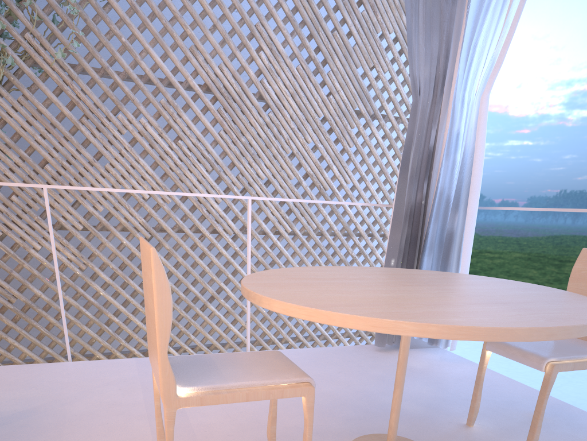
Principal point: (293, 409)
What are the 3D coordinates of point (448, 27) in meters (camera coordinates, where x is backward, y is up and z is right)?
(-1.36, 1.10, 0.45)

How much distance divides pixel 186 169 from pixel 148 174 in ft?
0.74

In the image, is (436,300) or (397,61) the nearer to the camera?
(436,300)

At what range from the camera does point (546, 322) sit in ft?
1.99

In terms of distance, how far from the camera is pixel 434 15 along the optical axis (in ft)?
4.37

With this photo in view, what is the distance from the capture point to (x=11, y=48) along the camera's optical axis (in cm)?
230

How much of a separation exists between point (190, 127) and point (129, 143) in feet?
1.17

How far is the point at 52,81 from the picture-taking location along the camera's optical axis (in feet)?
11.2

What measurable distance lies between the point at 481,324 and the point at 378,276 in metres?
0.42

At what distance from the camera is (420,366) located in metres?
1.55

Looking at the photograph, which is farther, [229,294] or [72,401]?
[229,294]

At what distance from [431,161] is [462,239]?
33 centimetres

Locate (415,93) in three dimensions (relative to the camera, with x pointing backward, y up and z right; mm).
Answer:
(-1396, 936, 361)

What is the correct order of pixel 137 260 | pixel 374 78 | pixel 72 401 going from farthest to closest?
pixel 137 260 > pixel 374 78 > pixel 72 401

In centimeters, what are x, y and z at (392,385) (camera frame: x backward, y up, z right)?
(-138, 7, 29)

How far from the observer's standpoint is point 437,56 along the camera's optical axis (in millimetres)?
1377

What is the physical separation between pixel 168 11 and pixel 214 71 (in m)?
1.38

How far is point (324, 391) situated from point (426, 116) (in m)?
0.92

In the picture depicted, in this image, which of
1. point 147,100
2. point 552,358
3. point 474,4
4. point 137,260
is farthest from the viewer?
point 137,260

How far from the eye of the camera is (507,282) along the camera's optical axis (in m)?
0.96

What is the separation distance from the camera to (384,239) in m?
3.66

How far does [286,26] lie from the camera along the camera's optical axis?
3778mm

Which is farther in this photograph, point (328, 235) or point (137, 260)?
point (137, 260)
